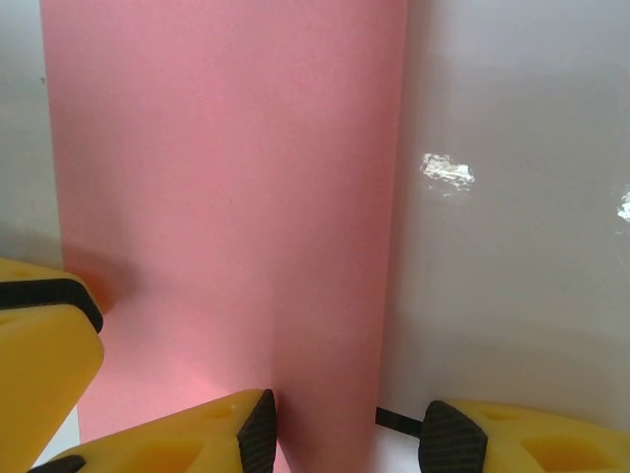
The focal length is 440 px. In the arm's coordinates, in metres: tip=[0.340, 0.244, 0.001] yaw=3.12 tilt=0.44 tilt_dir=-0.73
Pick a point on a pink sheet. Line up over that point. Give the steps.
Pink sheet: pixel (226, 103)
Going straight down, the gripper lands at: (361, 410)
Error right in the image ≈ -0.022 m
Error up in the image ≈ 0.063 m
Image right, in the arm's axes = (cos(yaw), sin(yaw)) = (cos(3.12), sin(3.12)) = (-1.000, 0.022)
Image up, in the arm's axes = (-sin(yaw), cos(yaw)) = (-0.022, -1.000)
Move = error right * image right + error up * image up = -0.022 * (-1.000, 0.022) + 0.063 * (-0.022, -1.000) = (0.021, -0.063) m
Goal = tip + move = (0.340, 0.244) + (0.021, -0.063) = (0.361, 0.181) m
Distance to move = sqrt(0.021^2 + (-0.063)^2) = 0.066 m
Already lined up (within 0.02 m)? 0.066 >= 0.02, so no
